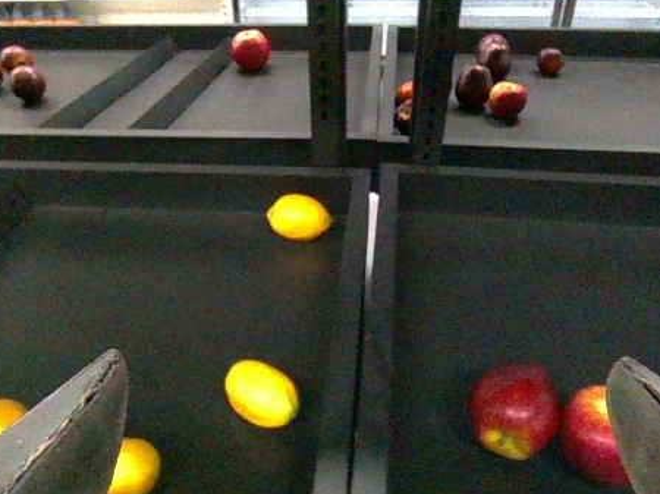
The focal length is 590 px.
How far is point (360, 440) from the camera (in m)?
0.462
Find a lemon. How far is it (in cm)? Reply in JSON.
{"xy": [260, 390], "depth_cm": 55.0}
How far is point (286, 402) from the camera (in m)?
0.547
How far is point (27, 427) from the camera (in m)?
0.078
